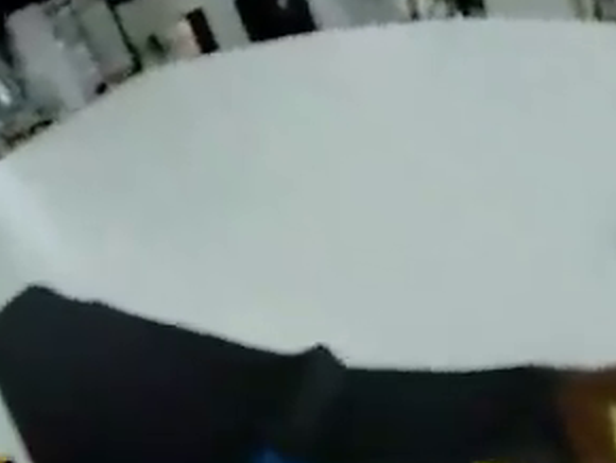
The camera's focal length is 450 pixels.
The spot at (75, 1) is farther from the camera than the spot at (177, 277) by 418.3 centimetres.
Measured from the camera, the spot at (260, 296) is 27.3 centimetres away.
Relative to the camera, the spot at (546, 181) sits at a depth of 28.9 centimetres.
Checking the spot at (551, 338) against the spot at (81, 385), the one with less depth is the spot at (551, 338).
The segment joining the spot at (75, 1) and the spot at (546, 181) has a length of 592.5 centimetres.
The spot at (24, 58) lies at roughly 430.1 centimetres from the camera.
